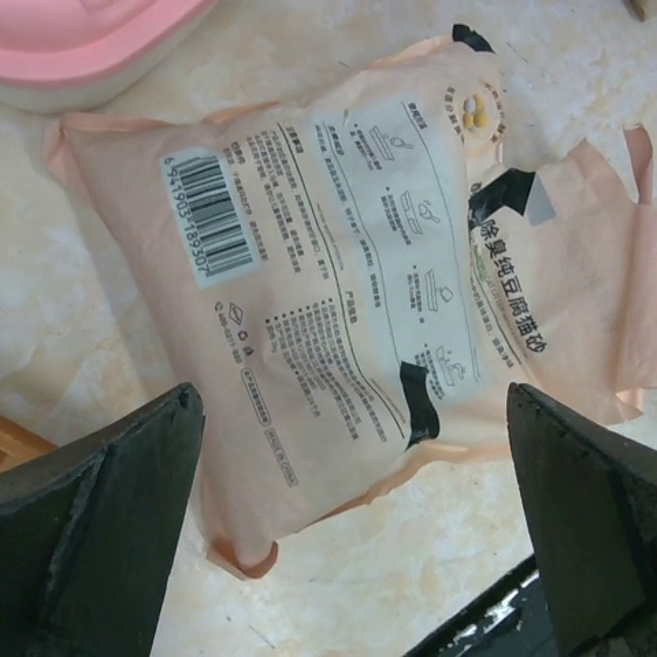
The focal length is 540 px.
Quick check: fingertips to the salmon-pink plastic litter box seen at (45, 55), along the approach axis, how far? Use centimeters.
around 15.3 centimeters
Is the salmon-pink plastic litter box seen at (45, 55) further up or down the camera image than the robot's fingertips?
up
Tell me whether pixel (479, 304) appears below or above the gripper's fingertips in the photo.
above
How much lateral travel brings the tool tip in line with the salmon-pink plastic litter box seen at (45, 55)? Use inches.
5.3 inches to the left
